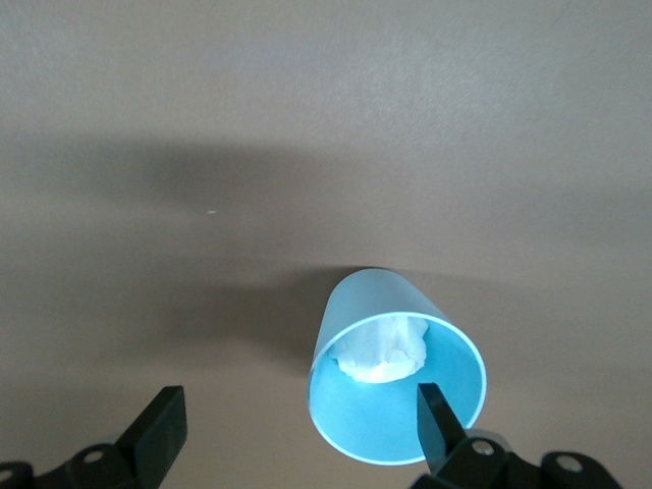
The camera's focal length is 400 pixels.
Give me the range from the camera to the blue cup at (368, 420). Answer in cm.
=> 19.4 cm
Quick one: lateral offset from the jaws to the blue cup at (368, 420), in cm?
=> Right by 3.1 cm
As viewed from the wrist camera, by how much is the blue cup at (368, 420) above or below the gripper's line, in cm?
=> Down by 2.9 cm
